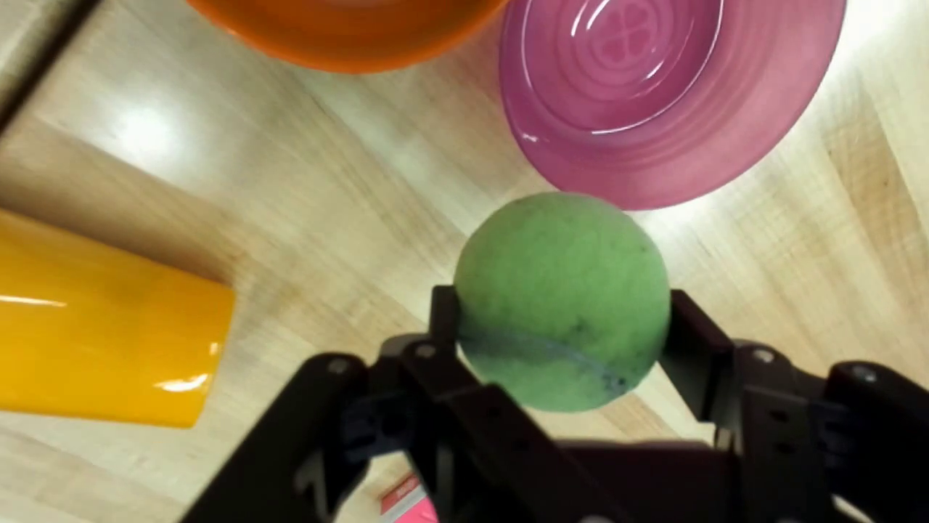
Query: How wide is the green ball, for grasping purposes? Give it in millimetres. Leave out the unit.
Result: 56
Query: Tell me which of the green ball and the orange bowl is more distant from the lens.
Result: orange bowl
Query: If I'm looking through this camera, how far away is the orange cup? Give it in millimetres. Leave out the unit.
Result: 201
